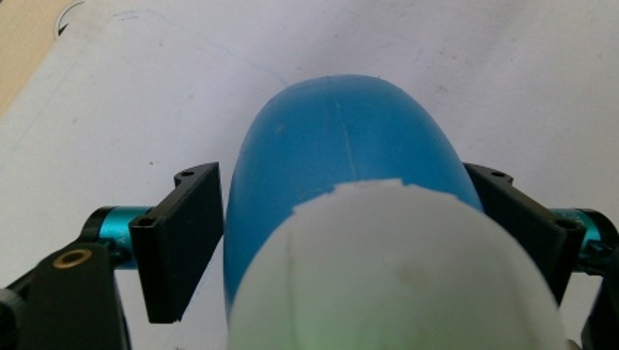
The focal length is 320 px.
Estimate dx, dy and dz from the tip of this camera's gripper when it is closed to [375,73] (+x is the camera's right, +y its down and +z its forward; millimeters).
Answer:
(38, -81, 116)

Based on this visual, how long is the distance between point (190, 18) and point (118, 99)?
0.083 meters

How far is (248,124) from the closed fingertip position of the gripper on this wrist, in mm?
135

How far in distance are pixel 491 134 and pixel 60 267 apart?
240 mm

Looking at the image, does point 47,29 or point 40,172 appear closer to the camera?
point 40,172

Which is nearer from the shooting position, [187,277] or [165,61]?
[187,277]

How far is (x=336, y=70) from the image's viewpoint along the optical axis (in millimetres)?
232

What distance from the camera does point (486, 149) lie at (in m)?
0.218

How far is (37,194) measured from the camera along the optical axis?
23.1 centimetres

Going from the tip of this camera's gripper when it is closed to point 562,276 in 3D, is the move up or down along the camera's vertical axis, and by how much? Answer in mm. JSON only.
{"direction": "down", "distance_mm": 19}

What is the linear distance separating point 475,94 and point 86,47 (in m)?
0.295

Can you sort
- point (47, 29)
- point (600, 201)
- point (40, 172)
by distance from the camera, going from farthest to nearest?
point (47, 29) > point (40, 172) > point (600, 201)

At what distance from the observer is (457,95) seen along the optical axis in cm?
22.4

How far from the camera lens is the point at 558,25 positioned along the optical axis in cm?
22.8

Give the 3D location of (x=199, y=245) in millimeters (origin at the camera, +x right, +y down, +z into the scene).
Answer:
(-38, 24, 109)

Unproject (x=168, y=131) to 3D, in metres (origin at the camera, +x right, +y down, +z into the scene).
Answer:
(-0.104, -0.032, 0.232)

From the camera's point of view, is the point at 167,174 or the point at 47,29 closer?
the point at 167,174

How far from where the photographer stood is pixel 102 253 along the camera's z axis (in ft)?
0.254

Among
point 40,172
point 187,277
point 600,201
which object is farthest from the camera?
point 40,172

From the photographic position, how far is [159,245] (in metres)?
0.085

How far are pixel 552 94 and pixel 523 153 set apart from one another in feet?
0.161

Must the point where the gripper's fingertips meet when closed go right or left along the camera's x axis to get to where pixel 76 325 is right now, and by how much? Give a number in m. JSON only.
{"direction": "left", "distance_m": 0.051}

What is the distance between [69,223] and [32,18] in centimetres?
17.3

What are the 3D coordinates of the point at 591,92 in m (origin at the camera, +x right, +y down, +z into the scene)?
(0.197, -0.058, 0.220)

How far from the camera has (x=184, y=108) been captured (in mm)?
234

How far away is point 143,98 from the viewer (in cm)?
23.7
